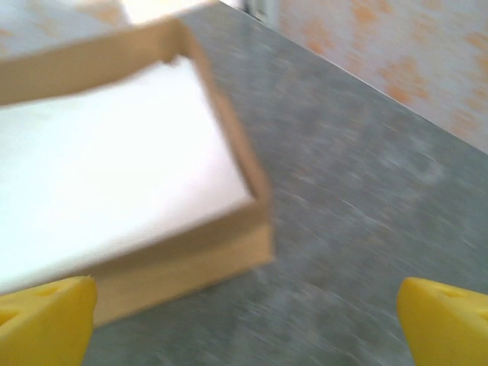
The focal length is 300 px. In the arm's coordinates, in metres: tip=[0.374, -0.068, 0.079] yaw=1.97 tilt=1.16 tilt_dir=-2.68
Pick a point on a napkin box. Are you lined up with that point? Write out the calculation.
Napkin box: pixel (229, 255)
Spot straight below the gripper: (266, 341)
Offset right in the image: about -0.015 m
Offset up in the image: about 0.034 m
Image right, in the arm's axes = (cos(yaw), sin(yaw)) = (cos(1.97), sin(1.97)) = (-0.389, 0.921)
Image up, in the arm's axes = (-sin(yaw), cos(yaw)) = (-0.921, -0.389)
Move = offset right * image right + offset up * image up = -0.015 * (-0.389, 0.921) + 0.034 * (-0.921, -0.389) = (-0.025, -0.027) m
Goal = tip + move = (0.374, -0.068) + (-0.025, -0.027) = (0.349, -0.095) m
Length of the move = sqrt((-0.025)^2 + (-0.027)^2) = 0.037 m
Lined up (within 0.02 m)? 0.037 >= 0.02, so no
